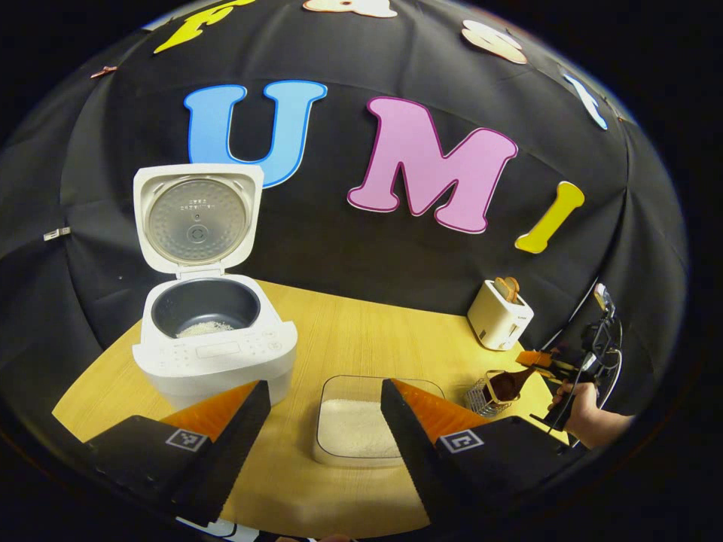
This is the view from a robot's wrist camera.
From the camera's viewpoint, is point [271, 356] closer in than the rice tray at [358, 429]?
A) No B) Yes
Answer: B) Yes
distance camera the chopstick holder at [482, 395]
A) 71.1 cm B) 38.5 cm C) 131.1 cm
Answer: B) 38.5 cm
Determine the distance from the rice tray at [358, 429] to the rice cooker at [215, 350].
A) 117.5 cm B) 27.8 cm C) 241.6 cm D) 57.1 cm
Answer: B) 27.8 cm
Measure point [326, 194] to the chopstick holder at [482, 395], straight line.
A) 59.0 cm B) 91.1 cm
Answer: A) 59.0 cm
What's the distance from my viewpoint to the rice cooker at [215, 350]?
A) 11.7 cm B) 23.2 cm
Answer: B) 23.2 cm
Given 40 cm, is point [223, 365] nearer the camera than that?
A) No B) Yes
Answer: B) Yes
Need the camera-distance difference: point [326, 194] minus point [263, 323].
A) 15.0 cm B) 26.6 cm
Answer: A) 15.0 cm
